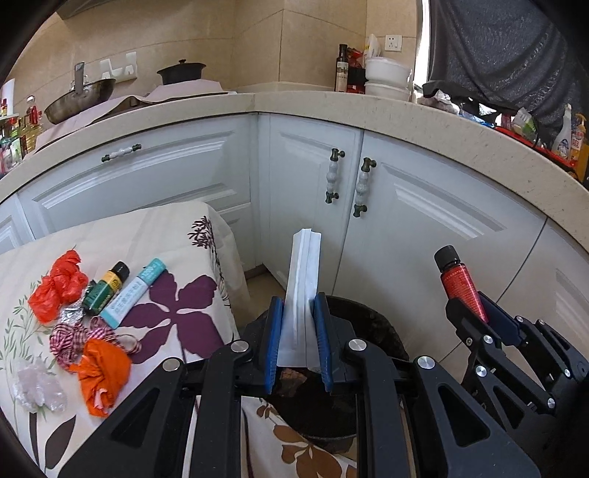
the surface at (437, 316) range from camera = 34.9 centimetres
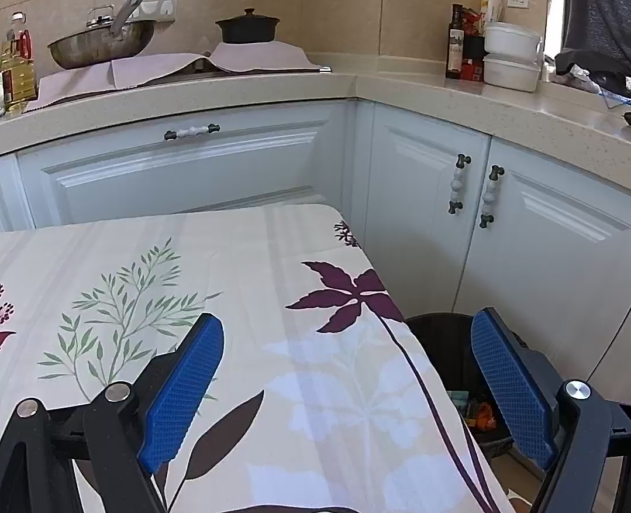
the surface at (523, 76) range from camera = 78.6 centimetres
